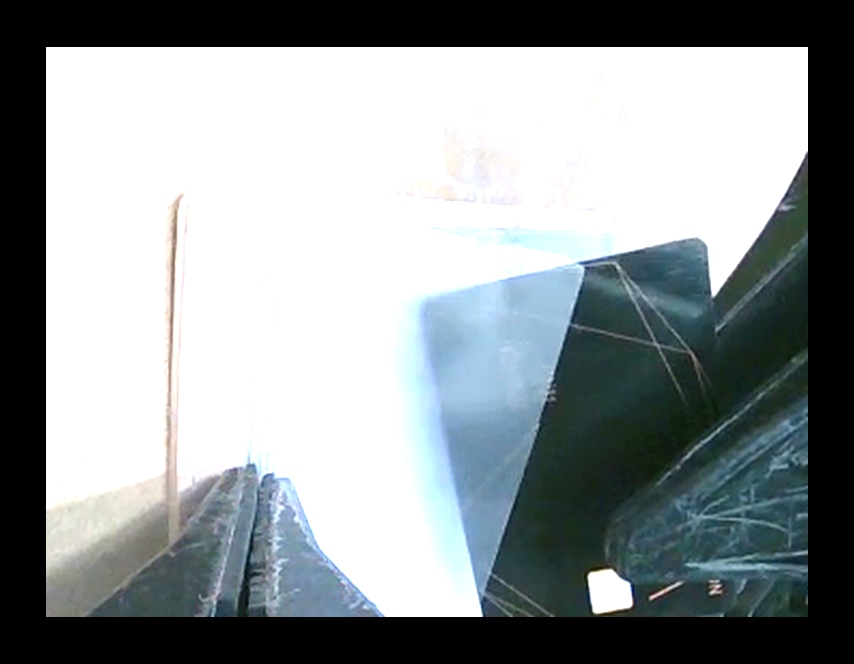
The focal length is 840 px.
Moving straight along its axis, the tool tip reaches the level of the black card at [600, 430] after 2.1 cm.
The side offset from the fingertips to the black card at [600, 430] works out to 6.9 cm to the right.
